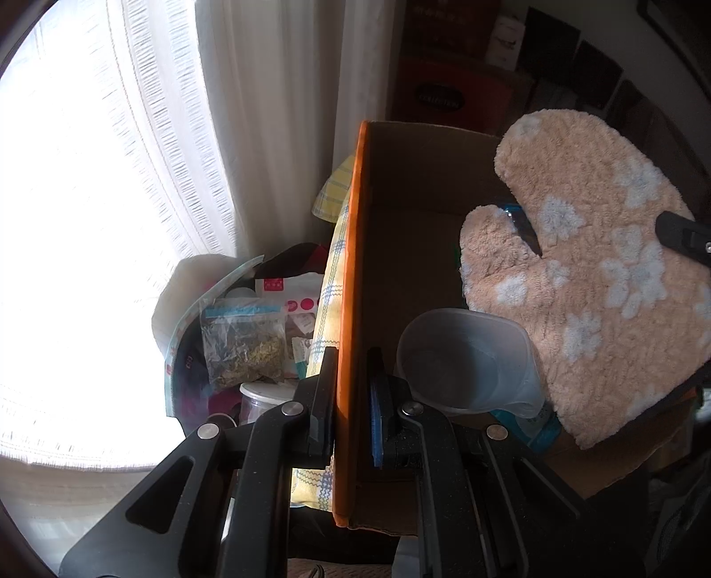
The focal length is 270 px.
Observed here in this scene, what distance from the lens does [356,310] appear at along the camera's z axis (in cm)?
9.9

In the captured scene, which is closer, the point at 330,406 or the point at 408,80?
the point at 330,406

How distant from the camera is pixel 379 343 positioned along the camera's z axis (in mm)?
190

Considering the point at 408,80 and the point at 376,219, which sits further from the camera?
the point at 408,80

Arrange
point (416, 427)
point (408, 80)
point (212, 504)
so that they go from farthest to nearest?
point (408, 80) → point (416, 427) → point (212, 504)

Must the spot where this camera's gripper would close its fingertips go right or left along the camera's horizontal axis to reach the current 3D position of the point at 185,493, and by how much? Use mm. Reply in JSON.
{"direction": "left", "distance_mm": 38}

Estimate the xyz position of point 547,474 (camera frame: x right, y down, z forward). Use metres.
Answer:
(0.052, 0.045, 0.046)

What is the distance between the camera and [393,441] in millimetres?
71

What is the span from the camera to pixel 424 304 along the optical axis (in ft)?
0.674

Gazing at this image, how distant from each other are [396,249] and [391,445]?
0.183 metres

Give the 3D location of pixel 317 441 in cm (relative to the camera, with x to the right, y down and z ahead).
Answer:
(-0.9, 3.9, 6.9)

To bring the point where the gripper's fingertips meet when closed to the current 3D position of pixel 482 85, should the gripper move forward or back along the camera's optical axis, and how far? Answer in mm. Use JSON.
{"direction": "forward", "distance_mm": 319}

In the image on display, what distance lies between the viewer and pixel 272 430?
0.068 m

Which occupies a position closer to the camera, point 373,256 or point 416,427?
point 416,427

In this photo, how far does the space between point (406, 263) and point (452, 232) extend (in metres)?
0.062

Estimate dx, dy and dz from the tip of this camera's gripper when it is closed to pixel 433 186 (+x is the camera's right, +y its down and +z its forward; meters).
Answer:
(0.079, -0.138, 0.097)

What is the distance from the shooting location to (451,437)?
0.209ft

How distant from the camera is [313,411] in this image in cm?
7.6

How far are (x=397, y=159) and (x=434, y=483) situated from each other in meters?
0.225

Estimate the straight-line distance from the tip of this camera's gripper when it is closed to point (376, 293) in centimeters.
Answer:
9.0

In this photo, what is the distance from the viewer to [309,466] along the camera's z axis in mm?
67

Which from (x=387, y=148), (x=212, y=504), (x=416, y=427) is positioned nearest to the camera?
(x=212, y=504)

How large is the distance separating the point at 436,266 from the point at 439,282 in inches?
0.61

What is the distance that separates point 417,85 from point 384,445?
2.303 feet

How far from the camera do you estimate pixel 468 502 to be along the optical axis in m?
0.043

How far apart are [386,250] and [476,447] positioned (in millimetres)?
182

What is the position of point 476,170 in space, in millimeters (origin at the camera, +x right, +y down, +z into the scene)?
(113, -114, 203)
